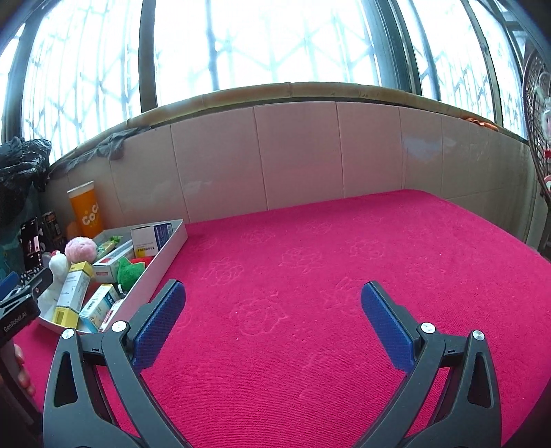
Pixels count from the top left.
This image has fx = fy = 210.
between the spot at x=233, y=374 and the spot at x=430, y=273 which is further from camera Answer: the spot at x=430, y=273
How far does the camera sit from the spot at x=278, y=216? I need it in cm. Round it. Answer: roughly 46 centimetres
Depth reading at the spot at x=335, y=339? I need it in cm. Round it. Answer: roughly 17 centimetres
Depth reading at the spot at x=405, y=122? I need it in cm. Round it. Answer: roughly 45 centimetres
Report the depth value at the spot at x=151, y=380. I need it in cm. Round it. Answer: roughly 14 centimetres
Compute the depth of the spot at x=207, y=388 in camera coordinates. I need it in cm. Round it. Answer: roughly 13 centimetres
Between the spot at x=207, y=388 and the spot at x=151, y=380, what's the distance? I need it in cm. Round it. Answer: roughly 6 centimetres
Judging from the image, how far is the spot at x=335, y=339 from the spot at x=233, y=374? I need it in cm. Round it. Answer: roughly 10 centimetres
